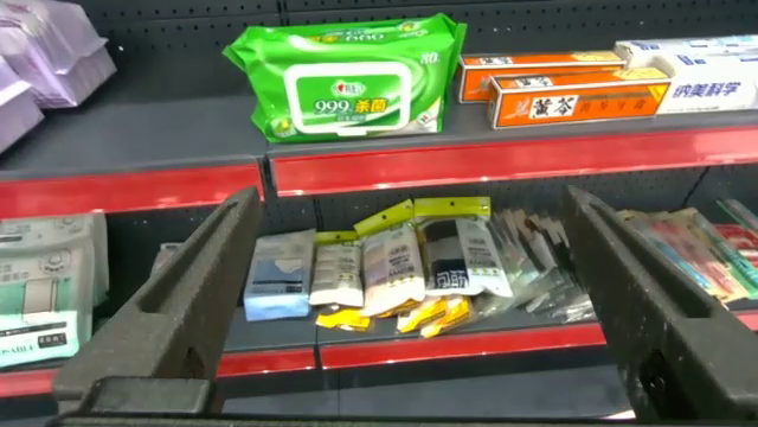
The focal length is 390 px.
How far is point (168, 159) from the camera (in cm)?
39.6
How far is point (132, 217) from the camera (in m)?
0.809
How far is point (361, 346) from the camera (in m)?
0.688
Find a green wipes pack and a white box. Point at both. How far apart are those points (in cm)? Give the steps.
Green wipes pack: at (351, 78), depth ~ 34.8 cm
White box: at (714, 81), depth ~ 42.1 cm
Difference in the image plane ~ 38.6 cm
Depth difference = 42.1 - 34.8 = 7.3 cm
Total distance = sqrt(difference in the image plane**2 + depth difference**2) = sqrt(38.6**2 + 7.3**2) = 39.3 cm
